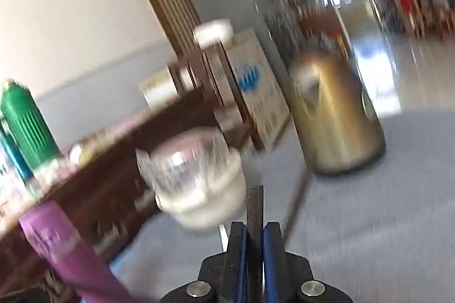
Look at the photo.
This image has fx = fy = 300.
From the viewpoint of someone looking out from the camera, is the brass-coloured kettle on their left or right?
Right
From the camera's view, does putting your hand on the right side of the brass-coloured kettle and pushing move the brass-coloured kettle toward the purple flask?
Yes
Would the brass-coloured kettle need a longer hook than the purple flask to pull it in to the camera?
Yes
